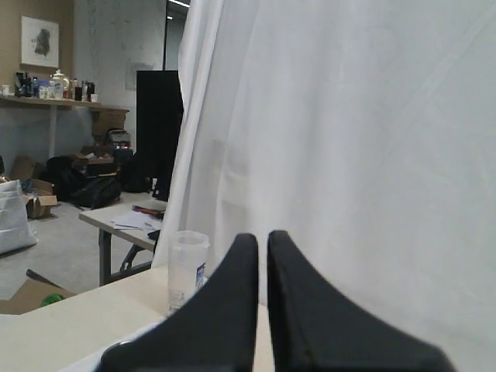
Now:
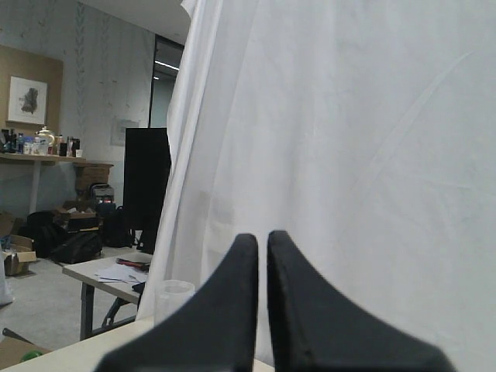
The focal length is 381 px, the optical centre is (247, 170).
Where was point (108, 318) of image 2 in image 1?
[126, 263]
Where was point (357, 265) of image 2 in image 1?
[381, 222]
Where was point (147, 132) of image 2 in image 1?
[158, 75]
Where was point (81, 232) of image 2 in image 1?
[100, 178]
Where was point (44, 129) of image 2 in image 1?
[58, 72]
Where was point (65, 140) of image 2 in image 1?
[80, 84]
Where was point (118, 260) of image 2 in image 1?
[134, 207]
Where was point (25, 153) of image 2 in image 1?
[41, 97]
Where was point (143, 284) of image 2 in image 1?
[158, 232]
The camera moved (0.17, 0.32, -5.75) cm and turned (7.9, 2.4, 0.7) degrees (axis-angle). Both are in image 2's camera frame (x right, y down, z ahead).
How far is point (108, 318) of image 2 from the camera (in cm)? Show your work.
In image 1: (126, 263)
Lens distortion: small
Corrected for the turn = (126, 263) rotated by (-7.9, -2.4, -0.7) degrees = (104, 325)
Parallax in y = 325 - 318 = 7 px, too small to triangulate
Depth ~ 152.7 cm
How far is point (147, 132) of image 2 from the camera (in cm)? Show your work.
In image 1: (158, 75)
Lens distortion: small
Corrected for the turn = (158, 75) rotated by (-7.9, -2.4, -0.7) degrees = (143, 130)
Parallax in x = 143 - 147 = -4 px, too small to triangulate
Depth ~ 139.8 cm
